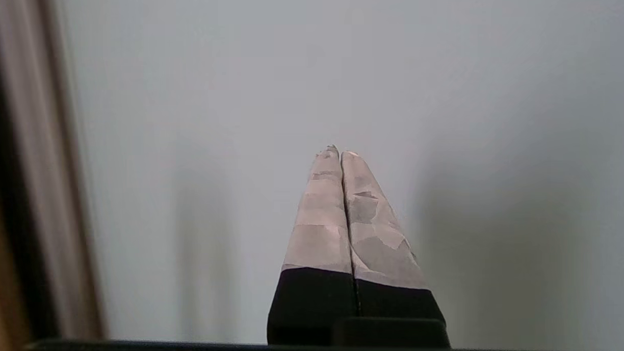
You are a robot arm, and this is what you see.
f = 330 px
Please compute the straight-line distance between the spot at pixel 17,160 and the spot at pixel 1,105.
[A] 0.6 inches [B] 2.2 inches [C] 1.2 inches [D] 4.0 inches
D
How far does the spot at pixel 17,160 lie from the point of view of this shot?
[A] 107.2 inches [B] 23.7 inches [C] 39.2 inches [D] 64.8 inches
B
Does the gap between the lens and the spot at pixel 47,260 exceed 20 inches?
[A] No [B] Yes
B
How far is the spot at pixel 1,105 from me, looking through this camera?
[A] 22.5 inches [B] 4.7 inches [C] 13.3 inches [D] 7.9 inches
A
